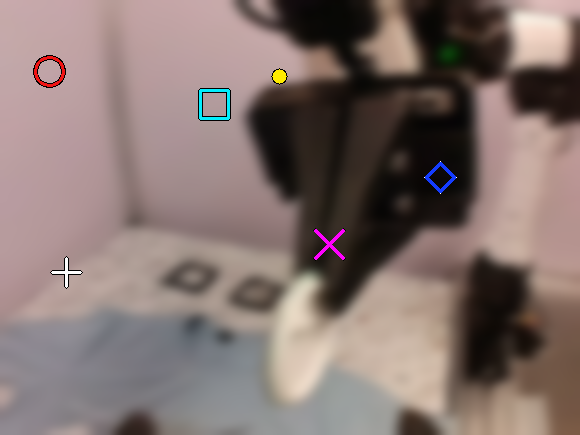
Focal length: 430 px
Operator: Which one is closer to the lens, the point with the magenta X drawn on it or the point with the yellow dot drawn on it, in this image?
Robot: the point with the magenta X drawn on it
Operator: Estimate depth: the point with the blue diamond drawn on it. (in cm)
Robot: 17.9 cm
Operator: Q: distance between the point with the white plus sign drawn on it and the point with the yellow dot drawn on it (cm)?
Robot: 55.5 cm
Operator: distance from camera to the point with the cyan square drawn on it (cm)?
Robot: 82.0 cm
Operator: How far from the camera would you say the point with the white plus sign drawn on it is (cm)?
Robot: 75.9 cm
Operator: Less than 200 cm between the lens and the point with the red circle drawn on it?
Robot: yes
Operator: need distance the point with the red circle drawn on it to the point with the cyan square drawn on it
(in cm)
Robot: 33.0 cm
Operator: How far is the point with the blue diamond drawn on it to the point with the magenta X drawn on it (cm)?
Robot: 7.1 cm
